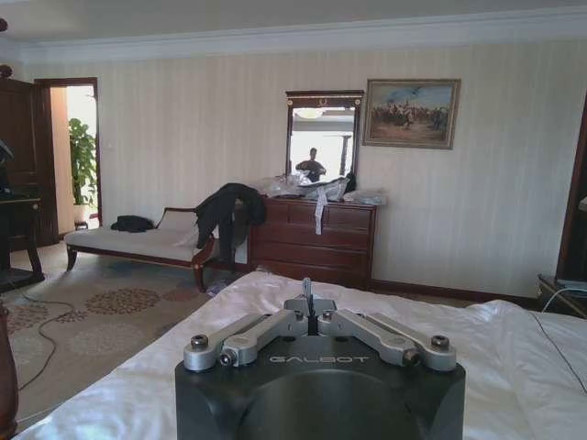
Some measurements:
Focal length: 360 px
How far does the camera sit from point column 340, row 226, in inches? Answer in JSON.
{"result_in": 124.0}
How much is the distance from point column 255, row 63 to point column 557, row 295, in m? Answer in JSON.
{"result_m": 3.226}
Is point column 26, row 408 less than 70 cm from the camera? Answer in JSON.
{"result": false}
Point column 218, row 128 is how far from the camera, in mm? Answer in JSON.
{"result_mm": 3885}
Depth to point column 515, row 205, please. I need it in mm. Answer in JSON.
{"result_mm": 3181}
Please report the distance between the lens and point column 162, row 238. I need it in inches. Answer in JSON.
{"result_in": 146.2}
